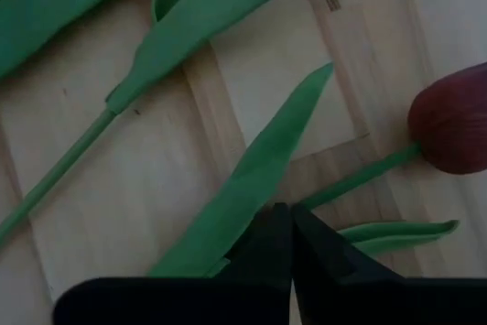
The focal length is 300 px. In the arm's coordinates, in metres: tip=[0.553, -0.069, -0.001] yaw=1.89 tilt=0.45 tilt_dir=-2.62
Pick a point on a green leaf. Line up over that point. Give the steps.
Green leaf: pixel (243, 196)
Where the gripper would land: (291, 217)
Gap right in the image ≈ -0.017 m
Gap up in the image ≈ 0.007 m
Image right, in the arm's axes = (cos(yaw), sin(yaw)) = (cos(1.89), sin(1.89)) = (-0.314, 0.949)
Image up, in the arm's axes = (-sin(yaw), cos(yaw)) = (-0.949, -0.314)
Move = gap right × image right + gap up × image up = -0.017 × (-0.314, 0.949) + 0.007 × (-0.949, -0.314) = (-0.001, -0.018) m
Goal = tip + move = (0.553, -0.069) + (-0.001, -0.018) = (0.552, -0.087) m
Distance to move = √((-0.001)² + (-0.018)²) = 0.018 m
Lined up already (within 0.02 m)? 0.018 < 0.02, so yes
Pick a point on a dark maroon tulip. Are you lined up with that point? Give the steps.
Dark maroon tulip: pixel (480, 110)
Where the gripper would land: (291, 217)
Gap right in the image ≈ 0.052 m
Gap up in the image ≈ 0.031 m
Image right, in the arm's axes = (cos(yaw), sin(yaw)) = (cos(1.89), sin(1.89)) = (-0.314, 0.949)
Image up, in the arm's axes = (-sin(yaw), cos(yaw)) = (-0.949, -0.314)
Move = gap right × image right + gap up × image up = 0.052 × (-0.314, 0.949) + 0.031 × (-0.949, -0.314) = (-0.046, 0.040) m
Goal = tip + move = (0.553, -0.069) + (-0.046, 0.040) = (0.507, -0.029) m
Distance to move = √((-0.046)² + 0.040²) = 0.061 m
Lined up (within 0.02 m)? 0.061 ≥ 0.02, so no
